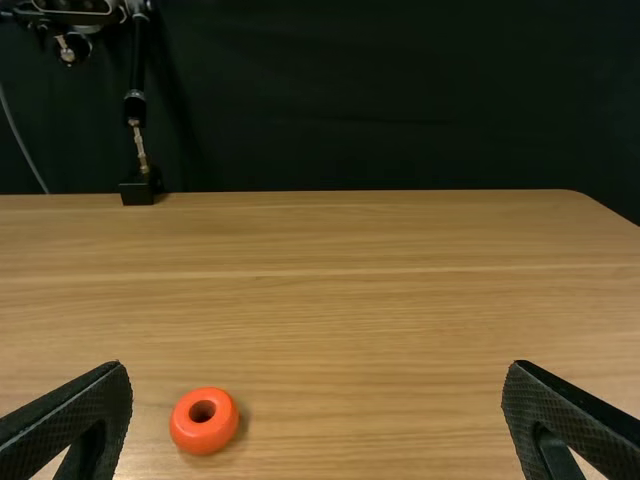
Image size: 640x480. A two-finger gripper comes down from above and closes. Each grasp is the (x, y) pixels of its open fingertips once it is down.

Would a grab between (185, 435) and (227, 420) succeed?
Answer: No

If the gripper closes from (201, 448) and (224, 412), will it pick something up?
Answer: No

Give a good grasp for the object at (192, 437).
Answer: [[155, 446], [254, 411]]

